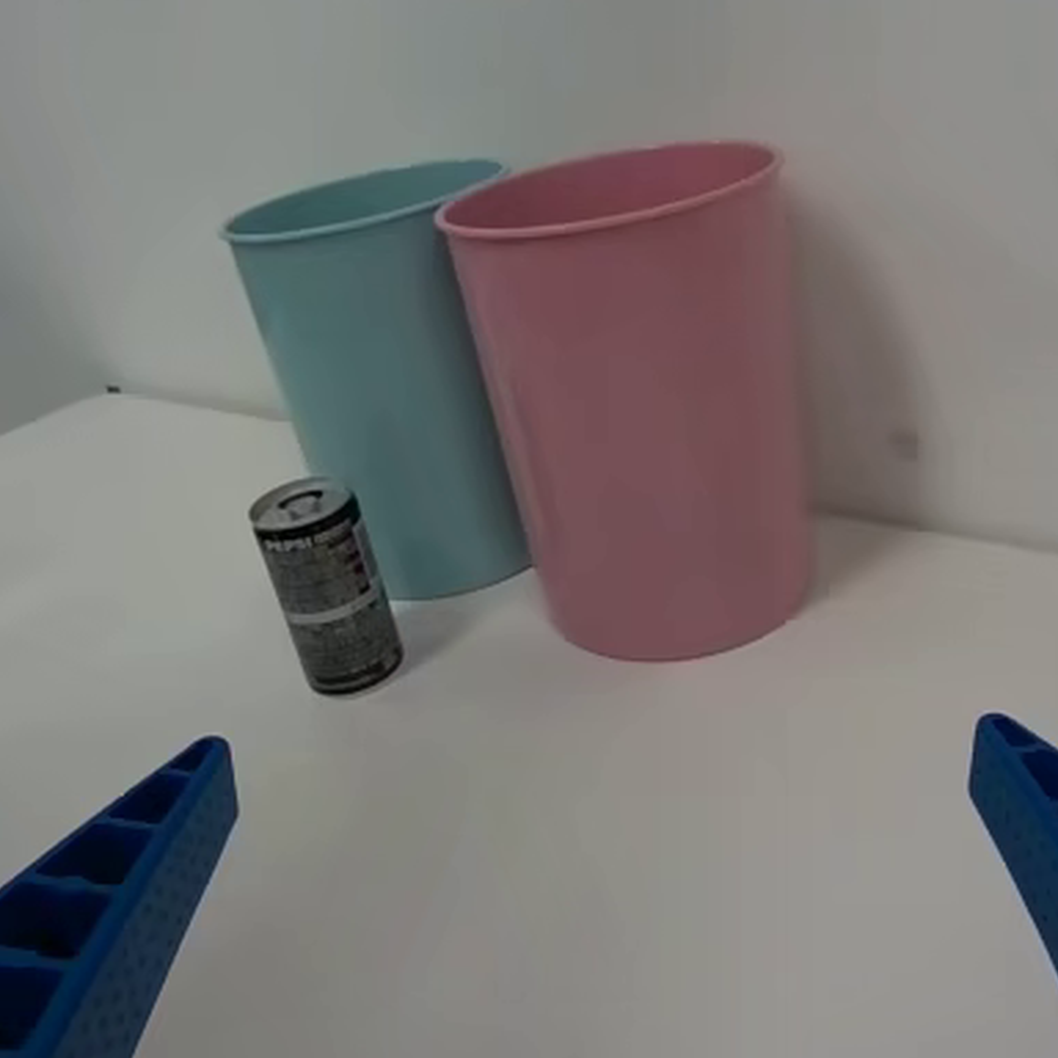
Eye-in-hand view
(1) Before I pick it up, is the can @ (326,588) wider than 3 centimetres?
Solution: Yes
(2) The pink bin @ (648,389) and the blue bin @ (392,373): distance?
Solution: ~16.3 centimetres
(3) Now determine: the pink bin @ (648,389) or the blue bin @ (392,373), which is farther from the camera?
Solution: The blue bin
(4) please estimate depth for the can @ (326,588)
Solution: ~52.7 centimetres
